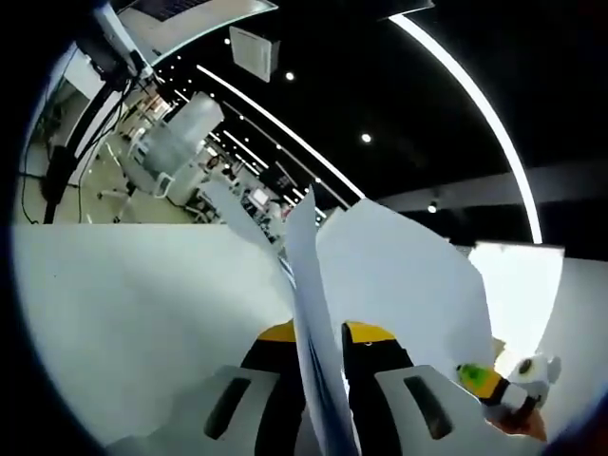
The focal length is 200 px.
Along the camera's viewing axis, the surface at (214,272) is 25.8 cm out.
The scene depth at the surface at (454,282) is 16.7 cm.
Taking depth into account, the surface at (214,272) and the surface at (272,171) are 276.4 cm apart.
From the surface at (420,359) to the surface at (197,95) it is 733.4 cm.
The distance separating the surface at (454,282) and the surface at (262,178) is roughly 294.6 cm.
The surface at (197,95) lies at roughly 438.8 cm from the camera.
